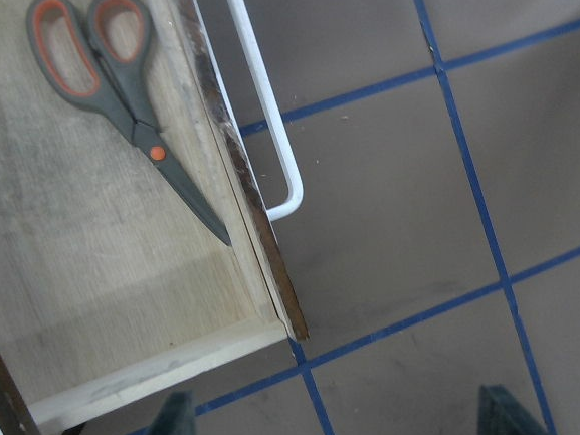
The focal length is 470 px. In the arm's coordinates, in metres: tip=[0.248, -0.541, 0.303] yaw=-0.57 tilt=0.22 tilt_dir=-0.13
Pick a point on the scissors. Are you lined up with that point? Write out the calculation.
Scissors: pixel (117, 94)
Where the gripper would land: (276, 319)
Offset right in the image ≈ -0.098 m
Offset up in the image ≈ 0.149 m
Image right, in the arm's axes = (cos(yaw), sin(yaw)) = (cos(-0.57), sin(-0.57)) = (0.842, -0.540)
Image up, in the arm's axes = (-sin(yaw), cos(yaw)) = (0.540, 0.842)
Move = offset right × image right + offset up × image up = -0.098 × (0.842, -0.540) + 0.149 × (0.540, 0.842) = (-0.002, 0.178) m
New position = tip + move = (0.248, -0.541) + (-0.002, 0.178) = (0.246, -0.363) m
Length of the move = √((-0.002)² + 0.178²) = 0.178 m
Lined up (within 0.02 m)? 0.178 ≥ 0.02, so no
